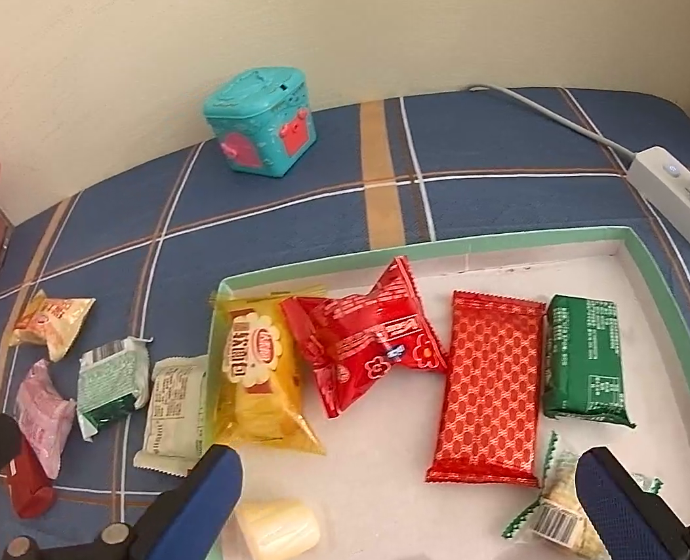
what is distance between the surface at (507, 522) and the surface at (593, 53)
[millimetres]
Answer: 493
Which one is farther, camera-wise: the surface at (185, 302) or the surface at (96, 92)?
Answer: surface at (96, 92)
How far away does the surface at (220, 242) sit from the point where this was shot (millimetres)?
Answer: 329
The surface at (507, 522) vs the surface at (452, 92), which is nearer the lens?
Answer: surface at (507, 522)
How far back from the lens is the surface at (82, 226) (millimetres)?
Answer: 411
